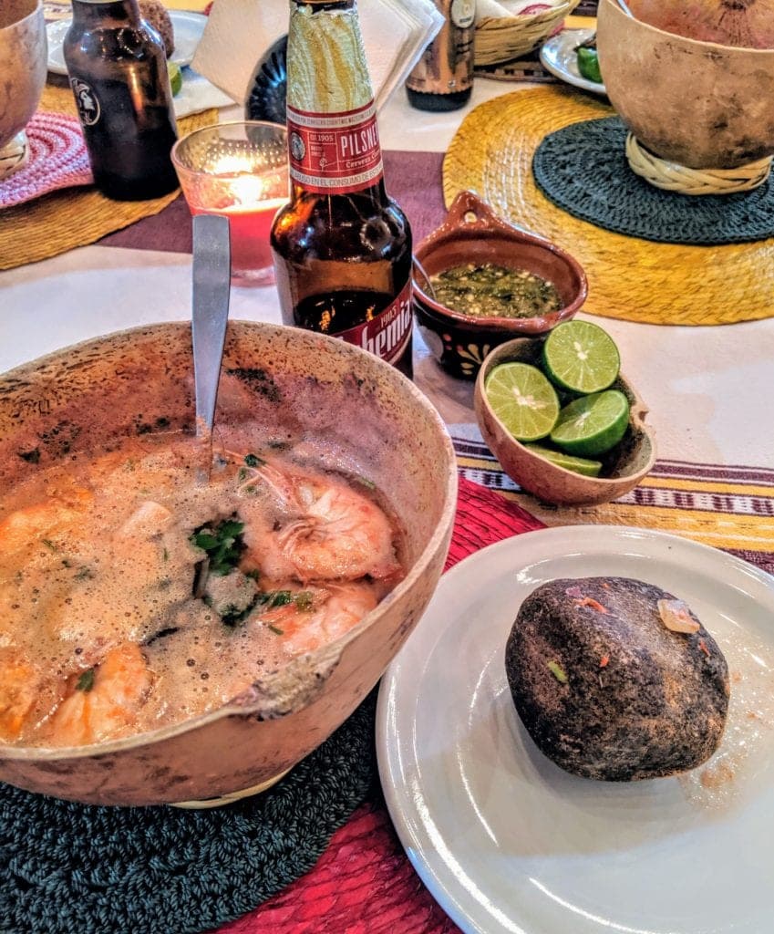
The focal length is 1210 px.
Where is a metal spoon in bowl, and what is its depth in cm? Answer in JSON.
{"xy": [208, 322], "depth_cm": 46.1}
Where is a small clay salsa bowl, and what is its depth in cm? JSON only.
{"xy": [480, 249], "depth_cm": 62.2}
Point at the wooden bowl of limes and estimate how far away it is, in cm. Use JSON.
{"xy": [565, 417], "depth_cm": 53.1}
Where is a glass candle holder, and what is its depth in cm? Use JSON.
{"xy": [237, 188], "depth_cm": 63.8}
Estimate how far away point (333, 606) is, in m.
0.427
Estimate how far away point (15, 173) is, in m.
0.722
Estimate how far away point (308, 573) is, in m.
0.439
